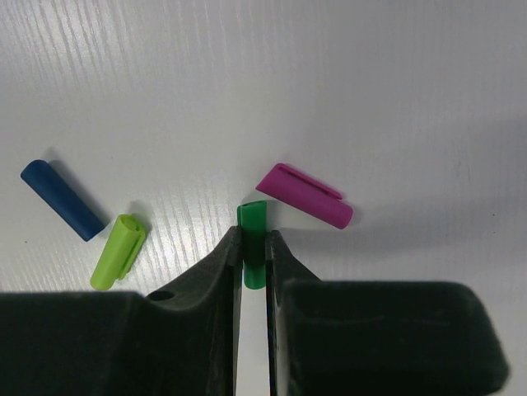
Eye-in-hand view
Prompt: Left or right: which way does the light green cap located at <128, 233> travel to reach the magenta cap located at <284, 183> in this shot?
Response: right

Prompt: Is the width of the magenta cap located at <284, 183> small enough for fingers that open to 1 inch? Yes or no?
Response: yes

